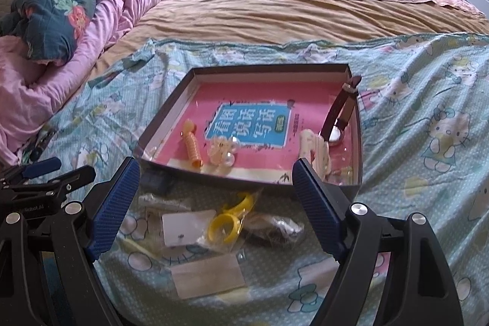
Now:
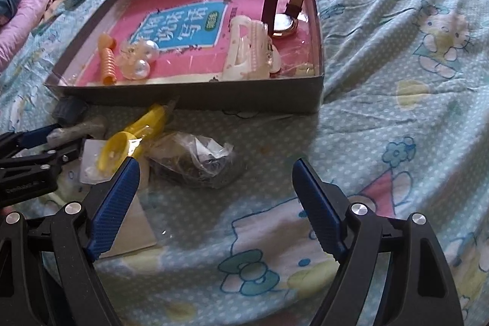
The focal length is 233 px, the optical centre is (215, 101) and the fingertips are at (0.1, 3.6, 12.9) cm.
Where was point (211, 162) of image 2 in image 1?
[294, 234]
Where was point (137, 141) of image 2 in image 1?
[240, 222]
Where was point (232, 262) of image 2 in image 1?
[297, 292]
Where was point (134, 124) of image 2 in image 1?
[235, 208]
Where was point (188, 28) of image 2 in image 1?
[261, 127]
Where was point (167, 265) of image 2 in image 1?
[255, 297]
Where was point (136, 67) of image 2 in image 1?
[225, 158]
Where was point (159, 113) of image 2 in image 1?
[251, 200]
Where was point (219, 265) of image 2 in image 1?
[289, 294]
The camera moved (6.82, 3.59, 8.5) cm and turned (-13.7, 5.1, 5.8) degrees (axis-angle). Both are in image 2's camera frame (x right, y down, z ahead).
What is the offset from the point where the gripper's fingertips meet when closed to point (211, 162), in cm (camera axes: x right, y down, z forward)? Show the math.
In image 1: (294, 234)
Lens distortion: too large to triangulate
Depth ≈ 13.0 cm
Right of the camera = (x − centre x) × depth / focal length = (211 − 215) × 13.0 / 233 = -0.2 cm
Down from the camera = (y − centre y) × depth / focal length = (162 − 101) × 13.0 / 233 = 3.4 cm
From the fingertips = (right, down, depth) − fingertips = (-0.2, 3.4, 13.0) − (0.1, 3.6, 12.9) = (-0.3, -0.2, 0.1) cm
Between the fingers? yes
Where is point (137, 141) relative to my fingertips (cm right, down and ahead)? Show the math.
In image 1: (240, 222)
Lens distortion: too large to triangulate
Depth ≈ 15.2 cm
Right of the camera ≈ -5.4 cm
Down from the camera ≈ 2.8 cm
From the fingertips = (right, down, depth) − fingertips = (-5.4, 2.8, 15.2) − (0.1, 3.6, 12.9) = (-5.5, -0.8, 2.3) cm
Between the fingers? no
